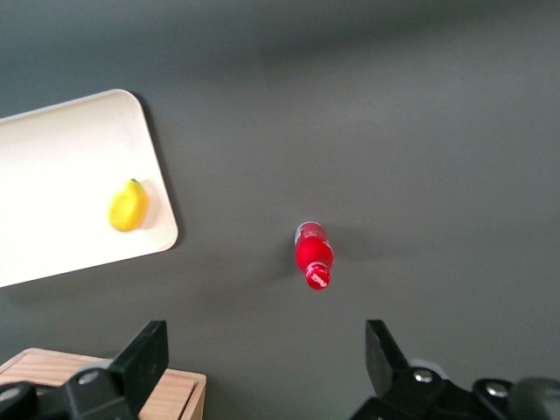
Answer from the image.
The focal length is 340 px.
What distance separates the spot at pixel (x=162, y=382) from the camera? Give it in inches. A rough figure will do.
23
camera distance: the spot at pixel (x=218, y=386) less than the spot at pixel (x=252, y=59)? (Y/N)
N
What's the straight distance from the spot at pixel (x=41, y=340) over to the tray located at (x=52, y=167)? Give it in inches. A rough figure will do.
12
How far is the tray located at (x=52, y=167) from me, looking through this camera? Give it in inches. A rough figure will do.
21
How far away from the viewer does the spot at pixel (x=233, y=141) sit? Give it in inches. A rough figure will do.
21
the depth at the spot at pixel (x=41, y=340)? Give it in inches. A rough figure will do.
23
